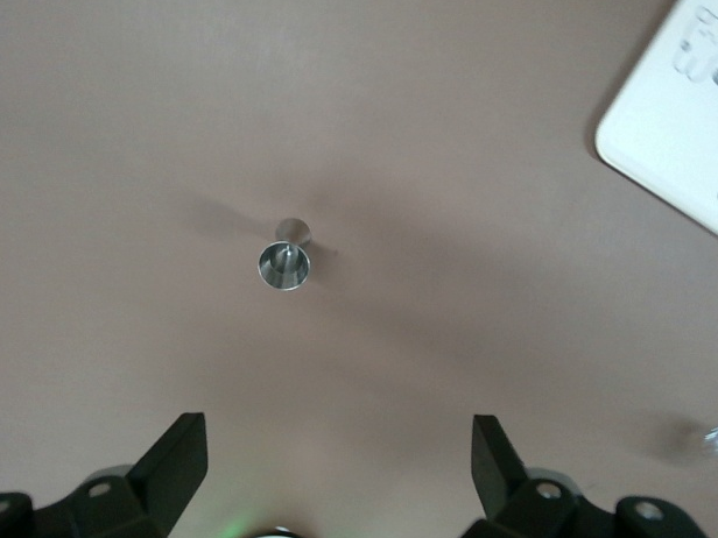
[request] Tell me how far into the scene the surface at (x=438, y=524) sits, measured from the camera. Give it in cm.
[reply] Depth: 68.1 cm.
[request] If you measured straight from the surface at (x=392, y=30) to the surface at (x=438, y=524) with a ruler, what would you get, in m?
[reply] 0.679 m or so.
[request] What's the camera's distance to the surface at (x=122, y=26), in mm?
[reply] It's about 450 mm away.
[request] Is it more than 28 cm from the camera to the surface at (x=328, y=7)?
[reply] yes
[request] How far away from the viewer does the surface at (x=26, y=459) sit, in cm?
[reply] Maybe 59.6 cm.
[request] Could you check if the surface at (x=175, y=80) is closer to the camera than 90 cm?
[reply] yes
